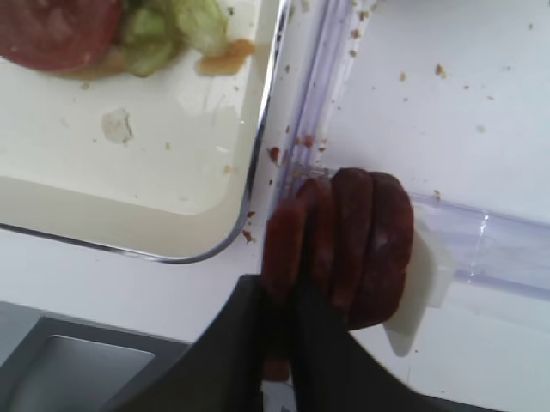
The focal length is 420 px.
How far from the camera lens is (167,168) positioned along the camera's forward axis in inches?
6.96

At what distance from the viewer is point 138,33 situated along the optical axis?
13.9 cm

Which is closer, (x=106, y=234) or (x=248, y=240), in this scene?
(x=106, y=234)

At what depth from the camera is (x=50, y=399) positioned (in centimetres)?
39.4

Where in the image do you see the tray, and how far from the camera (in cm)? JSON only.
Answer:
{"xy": [189, 163], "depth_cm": 17.5}

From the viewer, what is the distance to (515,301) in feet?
0.633

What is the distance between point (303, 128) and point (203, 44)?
50 mm

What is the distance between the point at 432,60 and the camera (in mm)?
158

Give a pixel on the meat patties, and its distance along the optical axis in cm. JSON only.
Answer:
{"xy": [344, 249], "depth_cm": 12.6}

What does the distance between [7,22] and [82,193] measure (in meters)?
0.073

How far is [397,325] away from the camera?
0.471ft

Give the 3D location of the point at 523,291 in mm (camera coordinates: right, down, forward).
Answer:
(111, 44, 190)

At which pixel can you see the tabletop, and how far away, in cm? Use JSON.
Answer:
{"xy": [447, 103], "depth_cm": 16.3}

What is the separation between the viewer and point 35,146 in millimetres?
176

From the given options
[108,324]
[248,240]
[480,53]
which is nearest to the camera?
[480,53]

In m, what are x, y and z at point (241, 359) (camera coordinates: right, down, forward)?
(-0.007, 0.031, 0.080)

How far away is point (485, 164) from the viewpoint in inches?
6.71

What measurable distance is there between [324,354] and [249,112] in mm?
107

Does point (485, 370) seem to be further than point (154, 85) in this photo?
Yes

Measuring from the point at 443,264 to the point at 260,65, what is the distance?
95 mm
